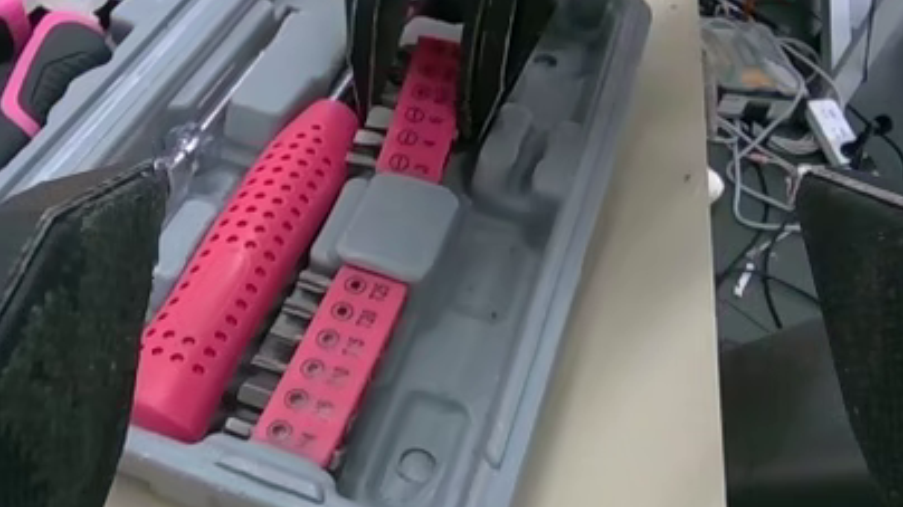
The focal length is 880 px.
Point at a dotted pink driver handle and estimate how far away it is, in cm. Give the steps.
Location: (246, 269)
Opposite edges: (203, 239), (288, 288)
Size in pixels = sqrt((288 - 203)^2 + (288 - 239)^2) = 98 px
Physical size: about 2.1 cm
Distance = focal length * physical size / size in pixels = 880 * 2.1 / 98 = 18.9 cm
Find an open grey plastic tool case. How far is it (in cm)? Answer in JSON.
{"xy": [441, 465], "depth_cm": 18.0}
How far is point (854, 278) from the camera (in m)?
0.087
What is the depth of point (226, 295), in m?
0.184
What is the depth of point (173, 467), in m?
0.158
